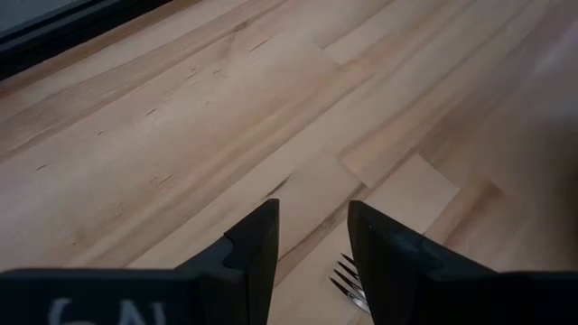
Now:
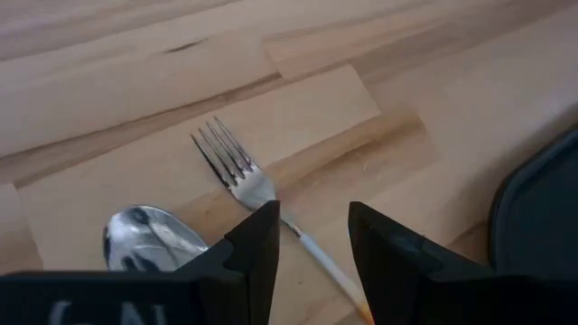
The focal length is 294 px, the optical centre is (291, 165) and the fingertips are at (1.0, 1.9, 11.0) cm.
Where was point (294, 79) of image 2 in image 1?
[377, 185]
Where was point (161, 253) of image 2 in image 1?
out of view
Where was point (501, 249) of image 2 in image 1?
out of view
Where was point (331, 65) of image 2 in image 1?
[401, 159]
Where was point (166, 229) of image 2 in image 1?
out of view
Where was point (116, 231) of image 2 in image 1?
out of view
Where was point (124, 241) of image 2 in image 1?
out of view
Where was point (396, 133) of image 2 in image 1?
[481, 204]
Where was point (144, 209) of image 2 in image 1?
out of view
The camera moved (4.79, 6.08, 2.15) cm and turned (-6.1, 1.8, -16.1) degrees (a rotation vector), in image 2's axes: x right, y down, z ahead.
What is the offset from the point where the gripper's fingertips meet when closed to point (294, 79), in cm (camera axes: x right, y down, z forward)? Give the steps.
Same point in image 1: (377, 185)
Lens distortion: small
With the camera's turn undone = (377, 185) rotated by (6.1, -1.8, 16.1) degrees = (362, 175)
Disparity in y = 175 - 79 = 96 px
Pixels from centre = 175 - 165 = 10 px
Depth = (focal length · move down - pixels from centre · move ahead) / disparity = (294 · 6.08 - 10 · 2.15) / 96 = (1787.52 - 21.5) / 96 = 1766.02 / 96 = 18.4 cm
Right of the camera = (x - centre x) · depth / focal length = (294 - 291) · 18.4 / 294 = 0.2 cm
Down from the camera = (y - centre y) · depth / focal length = (79 - 165) · 18.4 / 294 = -5.4 cm
Offset = (right, down, depth) - fingertips = (0.2, -5.4, 18.4) - (1.0, 1.9, 11.0) = (-0.8, -7.3, 7.4) cm
Between the fingers? no
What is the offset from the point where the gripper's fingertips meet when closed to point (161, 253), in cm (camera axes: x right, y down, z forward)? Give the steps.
Same point in image 1: out of view, so can't triangulate
Depth ≈ 12.7 cm
Right of the camera = (x - centre x) · depth / focal length = (161 - 291) · 12.7 / 294 = -5.6 cm
Down from the camera = (y - centre y) · depth / focal length = (253 - 165) · 12.7 / 294 = 3.8 cm
Offset = (right, down, depth) - fingertips = (-5.6, 3.8, 12.7) - (1.0, 1.9, 11.0) = (-6.6, 1.9, 1.7) cm
Between the fingers? no
